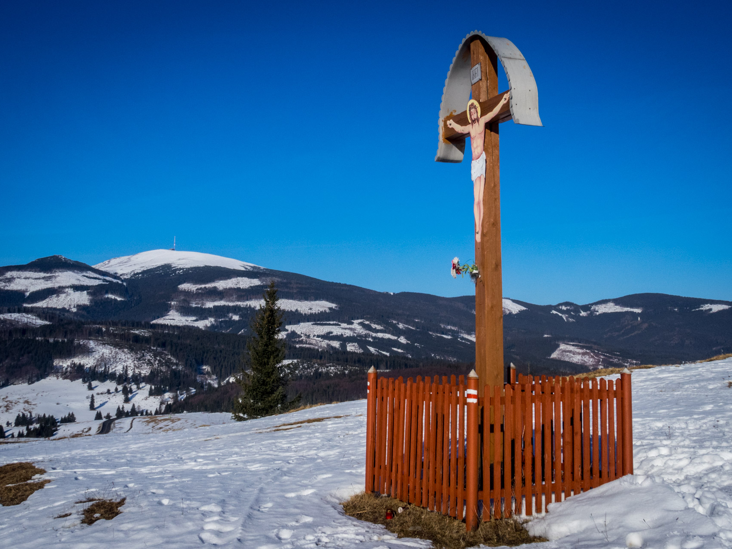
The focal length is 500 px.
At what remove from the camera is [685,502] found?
18.5 feet

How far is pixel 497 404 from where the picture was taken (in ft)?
20.7

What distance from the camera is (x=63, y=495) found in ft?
26.7

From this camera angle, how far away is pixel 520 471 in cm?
615

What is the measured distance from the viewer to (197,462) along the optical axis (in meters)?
12.0

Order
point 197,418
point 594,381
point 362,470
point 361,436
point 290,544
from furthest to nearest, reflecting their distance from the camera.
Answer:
point 197,418, point 361,436, point 362,470, point 594,381, point 290,544

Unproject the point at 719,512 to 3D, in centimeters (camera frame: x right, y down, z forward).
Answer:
(383, 258, 533)

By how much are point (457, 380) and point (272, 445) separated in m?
9.29

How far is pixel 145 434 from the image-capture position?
22.6 meters

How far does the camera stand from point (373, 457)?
7.58 meters

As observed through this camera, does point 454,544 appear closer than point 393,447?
Yes

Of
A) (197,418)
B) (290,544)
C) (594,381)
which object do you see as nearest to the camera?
(290,544)

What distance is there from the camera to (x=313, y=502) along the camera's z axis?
295 inches

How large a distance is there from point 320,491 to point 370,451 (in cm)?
123

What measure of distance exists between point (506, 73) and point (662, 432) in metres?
6.83

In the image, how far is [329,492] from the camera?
7986mm

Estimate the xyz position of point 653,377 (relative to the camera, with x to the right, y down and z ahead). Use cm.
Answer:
(1072, 383, 1838)

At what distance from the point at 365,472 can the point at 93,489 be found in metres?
4.66

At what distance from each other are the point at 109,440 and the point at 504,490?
19227 mm

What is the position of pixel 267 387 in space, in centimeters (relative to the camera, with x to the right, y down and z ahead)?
(-725, 835, 3670)

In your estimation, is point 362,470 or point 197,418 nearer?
point 362,470

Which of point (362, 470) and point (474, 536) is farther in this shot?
point (362, 470)

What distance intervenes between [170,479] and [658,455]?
8479 millimetres
